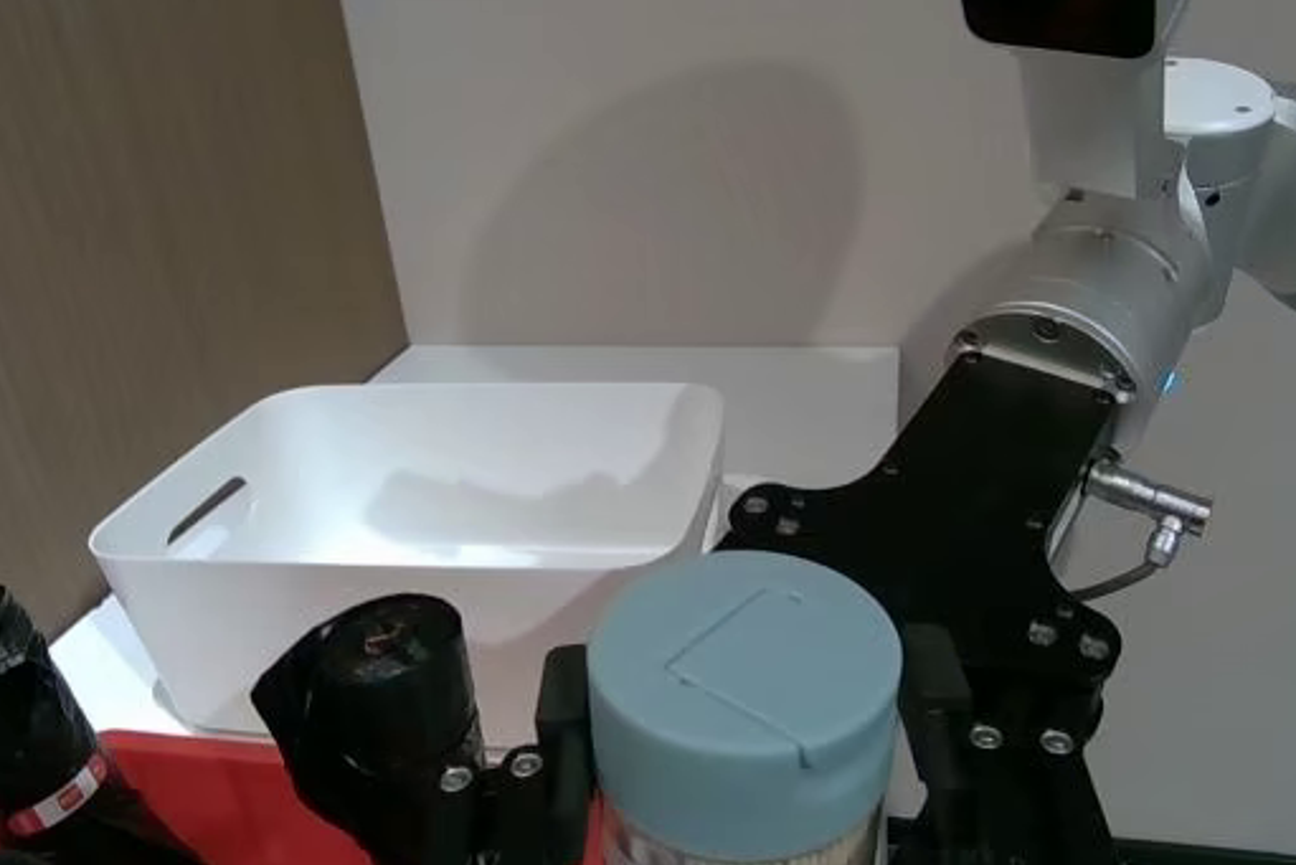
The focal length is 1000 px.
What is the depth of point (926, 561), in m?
0.218
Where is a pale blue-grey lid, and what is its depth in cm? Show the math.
Position in the image: (741, 668)
Edge pixels: (744, 551), (744, 858)
Size in the image = 858 - 551 = 307 px
True size ≈ 4.8 cm
Depth = focal length * true size / size in the image = 1000 * 4.8 / 307 = 15.6 cm
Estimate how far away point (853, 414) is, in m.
0.815
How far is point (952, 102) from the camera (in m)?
0.838
